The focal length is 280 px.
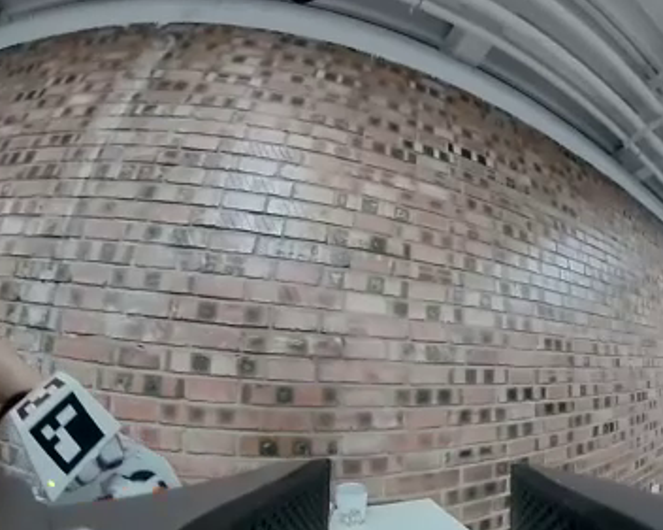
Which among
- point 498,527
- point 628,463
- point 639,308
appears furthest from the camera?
point 639,308

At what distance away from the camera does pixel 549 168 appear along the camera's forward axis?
1118 millimetres

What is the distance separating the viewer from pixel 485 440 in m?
0.65

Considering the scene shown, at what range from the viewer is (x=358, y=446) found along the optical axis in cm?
61.6

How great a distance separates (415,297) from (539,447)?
0.69 meters

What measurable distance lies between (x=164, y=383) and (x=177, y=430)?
111 millimetres

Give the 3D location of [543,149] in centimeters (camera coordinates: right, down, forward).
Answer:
(100.2, -63.9, 115.9)

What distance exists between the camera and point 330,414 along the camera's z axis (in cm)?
64.0

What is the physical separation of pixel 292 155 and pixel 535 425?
1.18m

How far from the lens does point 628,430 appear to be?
692mm

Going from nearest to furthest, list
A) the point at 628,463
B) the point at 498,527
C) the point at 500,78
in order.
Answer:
the point at 498,527 → the point at 628,463 → the point at 500,78

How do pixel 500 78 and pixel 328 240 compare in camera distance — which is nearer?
pixel 328 240

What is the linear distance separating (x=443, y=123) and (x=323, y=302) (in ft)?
2.83

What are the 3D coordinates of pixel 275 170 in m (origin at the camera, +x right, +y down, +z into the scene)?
(-0.165, -0.271, 0.859)

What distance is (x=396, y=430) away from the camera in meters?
0.64

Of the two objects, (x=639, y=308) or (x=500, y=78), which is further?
(x=500, y=78)

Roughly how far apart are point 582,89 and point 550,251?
38.59 inches

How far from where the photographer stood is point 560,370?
757mm

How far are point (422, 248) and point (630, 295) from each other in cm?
128.0

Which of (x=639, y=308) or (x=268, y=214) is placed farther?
(x=639, y=308)

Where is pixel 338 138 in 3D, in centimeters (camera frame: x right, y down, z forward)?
(0.8, -40.9, 93.6)

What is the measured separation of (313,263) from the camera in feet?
2.54

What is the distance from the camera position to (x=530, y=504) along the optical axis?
0.05m
